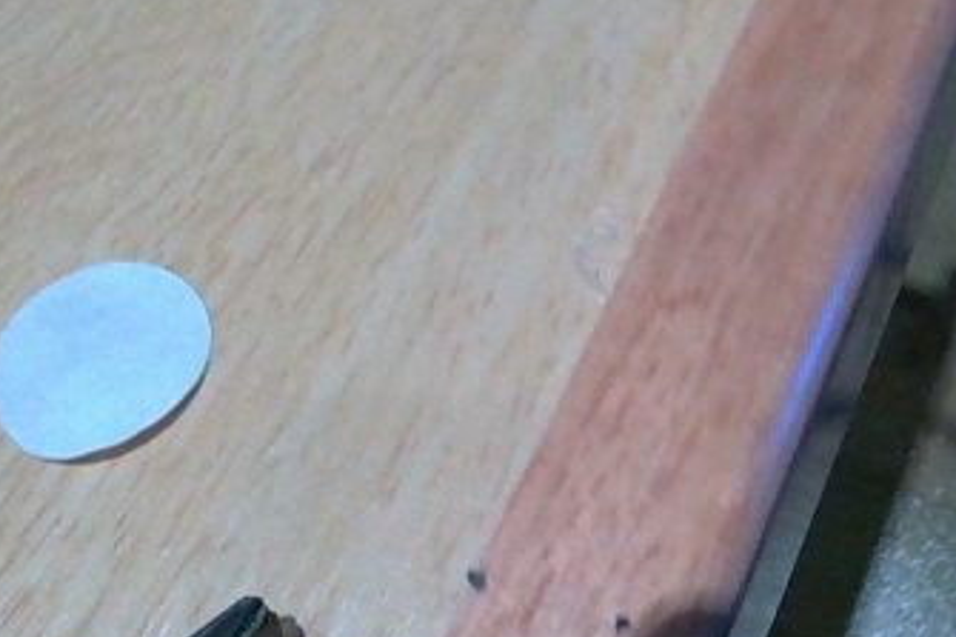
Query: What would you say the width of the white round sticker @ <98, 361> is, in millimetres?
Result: roughly 25mm
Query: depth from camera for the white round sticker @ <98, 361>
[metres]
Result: roughly 0.126m
